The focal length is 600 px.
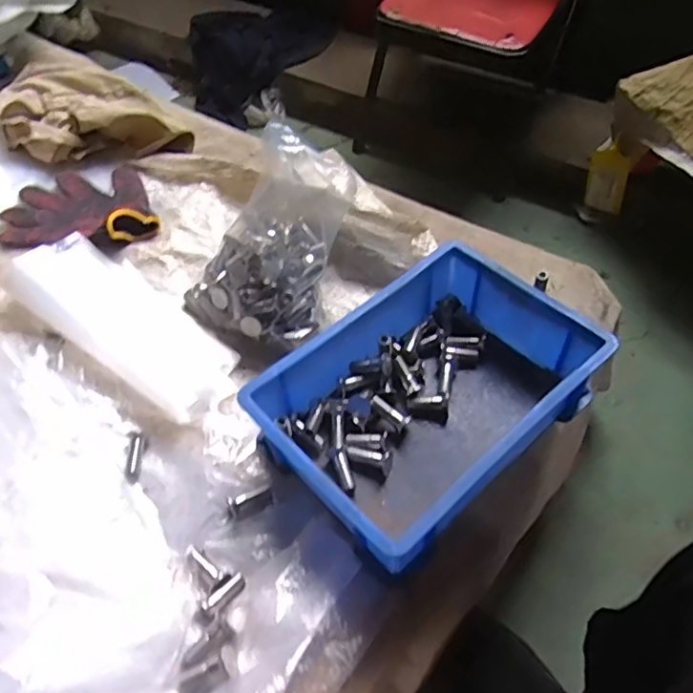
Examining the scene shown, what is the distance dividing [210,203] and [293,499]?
13.61 inches

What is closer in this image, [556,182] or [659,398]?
[659,398]

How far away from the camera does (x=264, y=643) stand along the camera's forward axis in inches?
15.56

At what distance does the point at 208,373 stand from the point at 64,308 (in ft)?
0.510

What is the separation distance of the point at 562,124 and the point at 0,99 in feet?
2.772

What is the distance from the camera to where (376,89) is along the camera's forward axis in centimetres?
111.7

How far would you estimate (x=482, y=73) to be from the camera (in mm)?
1026

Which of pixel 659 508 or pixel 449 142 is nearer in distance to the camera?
pixel 659 508

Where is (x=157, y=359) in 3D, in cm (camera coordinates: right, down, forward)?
(-16.7, 1.1, 53.4)

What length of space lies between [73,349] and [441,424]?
33.2 centimetres

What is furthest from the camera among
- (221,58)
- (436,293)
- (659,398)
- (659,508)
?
(221,58)

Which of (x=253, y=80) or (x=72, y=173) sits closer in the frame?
(x=72, y=173)

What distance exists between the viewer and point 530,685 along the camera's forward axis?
1.967 feet

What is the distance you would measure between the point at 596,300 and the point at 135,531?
46.7 cm

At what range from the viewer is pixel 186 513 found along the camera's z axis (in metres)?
0.464

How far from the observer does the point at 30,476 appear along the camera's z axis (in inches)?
18.17

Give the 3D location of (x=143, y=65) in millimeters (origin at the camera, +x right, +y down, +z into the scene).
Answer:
(-459, -636, 1361)

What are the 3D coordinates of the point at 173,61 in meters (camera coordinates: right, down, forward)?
(-0.388, -0.638, 1.346)

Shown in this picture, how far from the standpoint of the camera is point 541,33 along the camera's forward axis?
3.287ft

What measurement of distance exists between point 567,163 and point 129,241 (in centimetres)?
75.5

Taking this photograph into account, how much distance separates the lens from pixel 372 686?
0.405m

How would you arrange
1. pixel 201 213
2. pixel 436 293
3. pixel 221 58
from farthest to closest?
1. pixel 221 58
2. pixel 201 213
3. pixel 436 293

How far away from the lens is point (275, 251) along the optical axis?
55.2 cm
